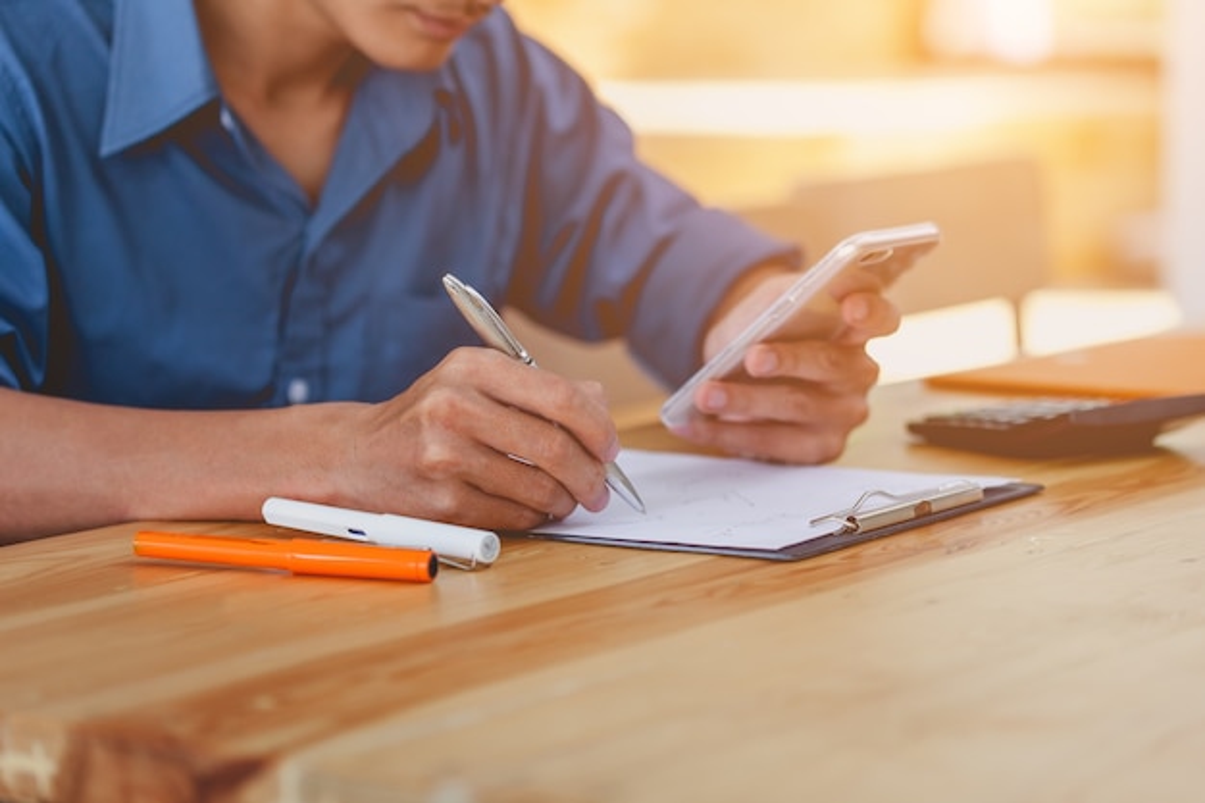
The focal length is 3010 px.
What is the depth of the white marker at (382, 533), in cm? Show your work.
Edge pixels: (261, 507), (499, 555)
Physical span across the view ≈ 10.6 cm
Span in pixels = √((499 - 261)² + (555 - 507)²) = 243 px
Depth = focal length × physical span / span in pixels = 3010 × 10.6 / 243 = 131.3 cm
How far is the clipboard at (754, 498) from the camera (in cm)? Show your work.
Edge pixels: (535, 532), (1037, 488)
Physical span across the view ≈ 23.0 cm
Span in pixels = √((1037 - 535)² + (532 - 488)²) = 504 px
Depth = focal length × physical span / span in pixels = 3010 × 23.0 / 504 = 137.4 cm
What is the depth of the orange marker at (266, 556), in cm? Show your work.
Edge pixels: (132, 543), (438, 566)
Physical span across the view ≈ 13.2 cm
Span in pixels = √((438 - 132)² + (566 - 543)²) = 307 px
Depth = focal length × physical span / span in pixels = 3010 × 13.2 / 307 = 129.4 cm
